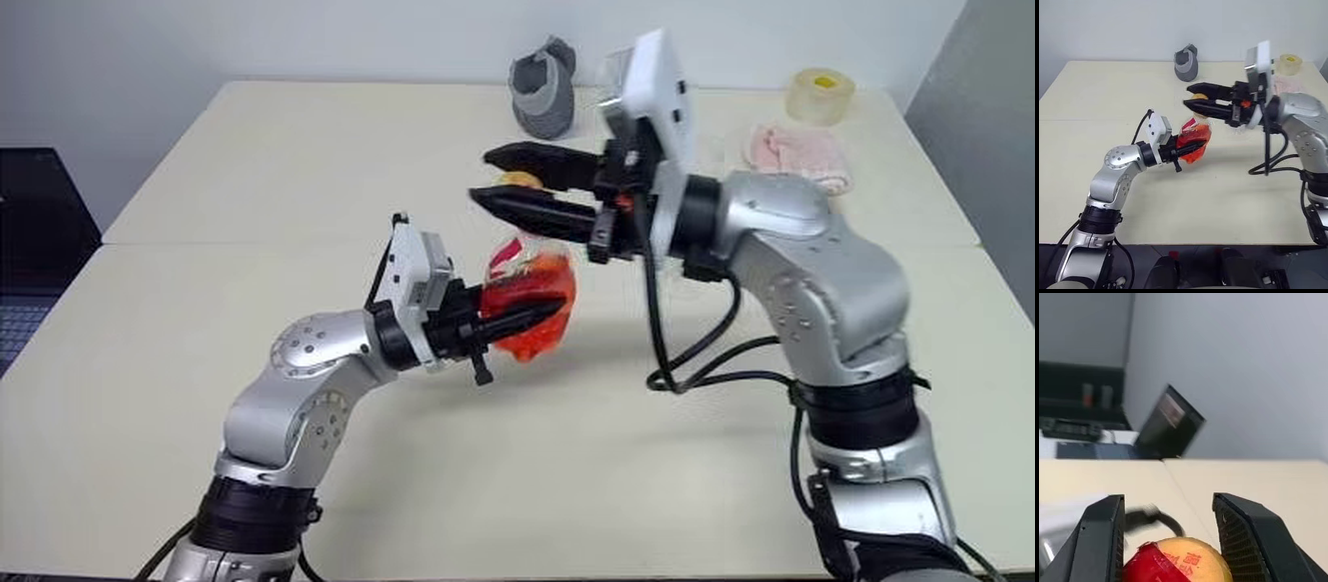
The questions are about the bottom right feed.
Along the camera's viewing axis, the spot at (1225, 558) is 91 mm out.
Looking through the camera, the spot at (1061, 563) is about 66 mm away.
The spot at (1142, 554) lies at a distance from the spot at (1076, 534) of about 19 mm.
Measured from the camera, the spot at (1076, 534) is 73 mm away.
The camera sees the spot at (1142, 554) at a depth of 85 mm.
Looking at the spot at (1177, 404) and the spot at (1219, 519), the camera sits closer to the spot at (1219, 519).
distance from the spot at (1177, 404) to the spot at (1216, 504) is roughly 854 mm
